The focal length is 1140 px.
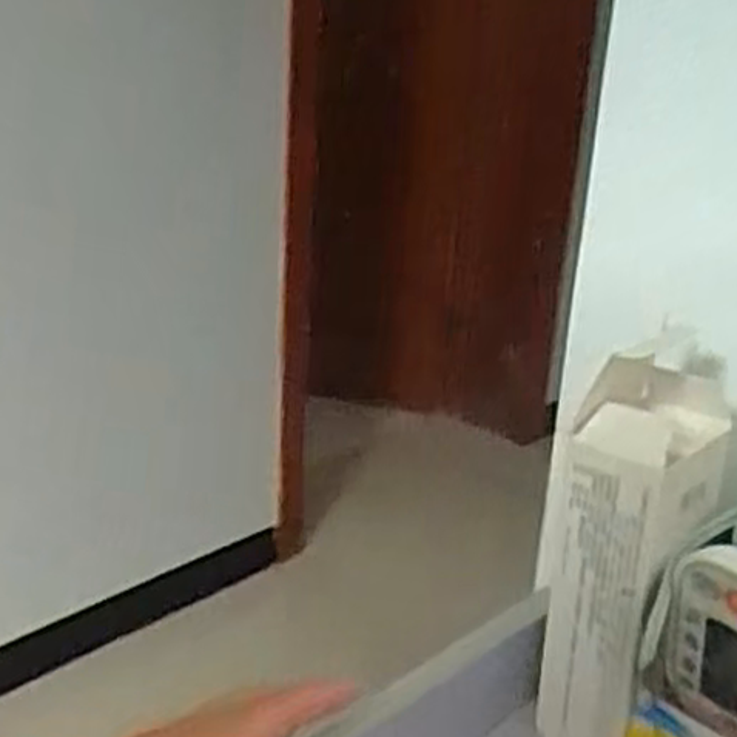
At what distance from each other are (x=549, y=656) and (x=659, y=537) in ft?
0.296

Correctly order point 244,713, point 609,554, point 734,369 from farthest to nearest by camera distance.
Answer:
point 734,369 → point 609,554 → point 244,713

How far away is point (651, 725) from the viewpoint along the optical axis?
1.585 ft

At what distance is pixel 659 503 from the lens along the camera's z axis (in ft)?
1.512

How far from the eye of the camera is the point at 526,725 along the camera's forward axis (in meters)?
0.544

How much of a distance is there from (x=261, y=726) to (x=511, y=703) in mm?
164

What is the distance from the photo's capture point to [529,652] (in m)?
0.542

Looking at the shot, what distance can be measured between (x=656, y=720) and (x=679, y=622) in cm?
4.3

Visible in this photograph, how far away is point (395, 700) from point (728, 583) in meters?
0.141

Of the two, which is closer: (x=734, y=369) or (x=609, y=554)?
(x=609, y=554)

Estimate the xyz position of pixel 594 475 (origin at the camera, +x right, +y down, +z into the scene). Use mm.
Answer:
(92, 44, 471)

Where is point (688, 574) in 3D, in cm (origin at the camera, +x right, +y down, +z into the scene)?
(12.8, 8.3, 46.3)

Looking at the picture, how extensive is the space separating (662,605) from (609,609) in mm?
21

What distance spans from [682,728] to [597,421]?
13.0cm

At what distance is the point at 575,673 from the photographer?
50.6 centimetres

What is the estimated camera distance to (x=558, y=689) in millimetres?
517

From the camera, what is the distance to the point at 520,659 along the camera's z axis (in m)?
0.542

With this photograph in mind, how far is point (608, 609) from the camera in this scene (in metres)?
0.480

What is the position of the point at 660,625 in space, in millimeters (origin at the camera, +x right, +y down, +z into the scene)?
(121, 106, 476)

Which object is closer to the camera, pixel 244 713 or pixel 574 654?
pixel 244 713

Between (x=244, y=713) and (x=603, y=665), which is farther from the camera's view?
(x=603, y=665)

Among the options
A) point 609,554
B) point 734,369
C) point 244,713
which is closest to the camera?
point 244,713

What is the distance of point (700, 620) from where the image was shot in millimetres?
469
